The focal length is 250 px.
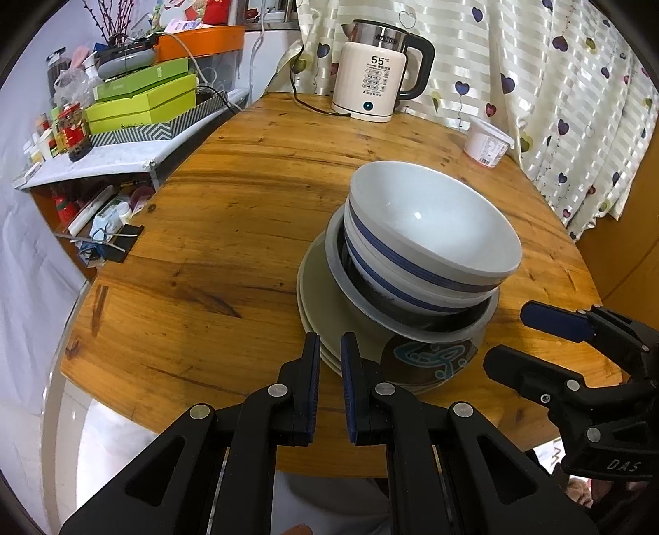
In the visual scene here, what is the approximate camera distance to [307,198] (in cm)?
27.4

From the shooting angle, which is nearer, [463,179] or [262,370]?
[262,370]

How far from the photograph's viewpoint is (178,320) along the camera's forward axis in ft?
0.56

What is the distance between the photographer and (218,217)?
0.791 ft

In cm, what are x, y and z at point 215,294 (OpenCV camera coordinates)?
(-9.1, 1.5, 19.1)

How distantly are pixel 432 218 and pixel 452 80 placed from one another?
2.240 feet

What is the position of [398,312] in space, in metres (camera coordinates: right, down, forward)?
(0.039, 0.020, 0.132)

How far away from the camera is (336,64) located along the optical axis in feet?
1.65

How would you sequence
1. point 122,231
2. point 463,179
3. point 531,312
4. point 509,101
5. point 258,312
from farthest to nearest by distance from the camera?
point 509,101 → point 463,179 → point 122,231 → point 258,312 → point 531,312

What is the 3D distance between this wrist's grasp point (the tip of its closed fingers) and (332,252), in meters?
0.05

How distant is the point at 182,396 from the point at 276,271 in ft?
0.41

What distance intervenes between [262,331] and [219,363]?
0.04 m

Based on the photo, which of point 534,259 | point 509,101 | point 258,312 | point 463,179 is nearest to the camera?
point 258,312

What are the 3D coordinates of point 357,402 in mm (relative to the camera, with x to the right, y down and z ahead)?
(10, 41, 74)

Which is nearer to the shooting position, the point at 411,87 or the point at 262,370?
the point at 262,370

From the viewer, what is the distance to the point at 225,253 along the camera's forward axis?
0.22 metres

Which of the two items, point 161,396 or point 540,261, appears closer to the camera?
point 161,396

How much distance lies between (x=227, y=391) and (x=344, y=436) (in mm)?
83

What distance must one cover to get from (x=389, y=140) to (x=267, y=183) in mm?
273

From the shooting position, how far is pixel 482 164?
1.473ft

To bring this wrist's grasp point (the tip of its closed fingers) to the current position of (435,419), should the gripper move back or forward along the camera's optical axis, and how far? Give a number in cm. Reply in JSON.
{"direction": "back", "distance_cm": 6.4}

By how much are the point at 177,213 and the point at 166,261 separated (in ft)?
0.22

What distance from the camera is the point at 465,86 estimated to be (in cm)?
50.0

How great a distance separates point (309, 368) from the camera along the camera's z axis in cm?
9.1

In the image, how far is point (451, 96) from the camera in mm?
543

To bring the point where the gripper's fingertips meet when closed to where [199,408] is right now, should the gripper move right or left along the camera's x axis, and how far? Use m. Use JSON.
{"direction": "left", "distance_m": 0.041}

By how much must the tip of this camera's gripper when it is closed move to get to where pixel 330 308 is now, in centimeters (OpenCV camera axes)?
(0.3, -1.4, 3.1)
